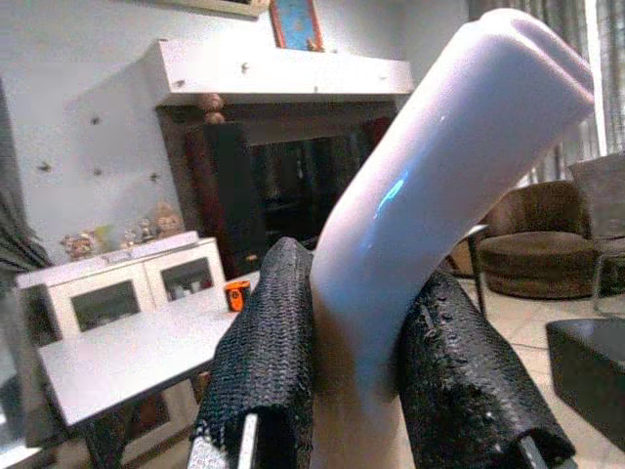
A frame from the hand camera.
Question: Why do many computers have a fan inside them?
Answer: The fan moves air over hot parts so that they don't overheat.

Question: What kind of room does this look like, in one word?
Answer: Lounge

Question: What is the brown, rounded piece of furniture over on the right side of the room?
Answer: An armchair

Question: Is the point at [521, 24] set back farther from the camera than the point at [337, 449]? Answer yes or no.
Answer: no

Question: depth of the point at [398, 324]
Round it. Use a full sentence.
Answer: The z-distance from the camera to the point at [398, 324] is 7 cm.

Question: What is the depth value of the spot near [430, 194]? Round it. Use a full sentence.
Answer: From the lens, the spot near [430, 194] is about 7 cm away.

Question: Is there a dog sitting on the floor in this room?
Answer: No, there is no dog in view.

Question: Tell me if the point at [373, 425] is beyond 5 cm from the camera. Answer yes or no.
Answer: yes

